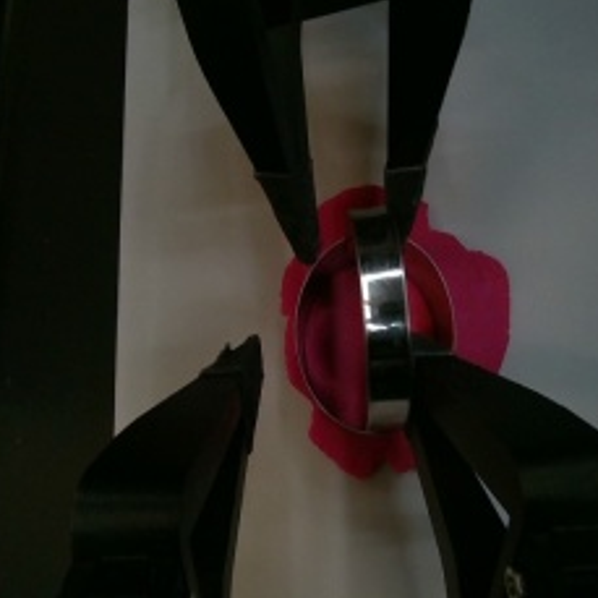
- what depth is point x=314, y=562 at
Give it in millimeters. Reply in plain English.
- Point x=314, y=562 has a depth from the camera of 176 mm.
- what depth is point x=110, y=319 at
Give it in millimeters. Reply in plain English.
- Point x=110, y=319 has a depth from the camera of 219 mm.
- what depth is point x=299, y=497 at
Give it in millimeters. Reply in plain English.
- Point x=299, y=497 has a depth from the camera of 182 mm.
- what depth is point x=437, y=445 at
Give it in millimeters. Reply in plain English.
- Point x=437, y=445 has a depth from the camera of 116 mm.
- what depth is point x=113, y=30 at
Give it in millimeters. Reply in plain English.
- Point x=113, y=30 has a depth from the camera of 249 mm.
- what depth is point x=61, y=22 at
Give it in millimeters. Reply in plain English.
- Point x=61, y=22 has a depth from the camera of 259 mm.
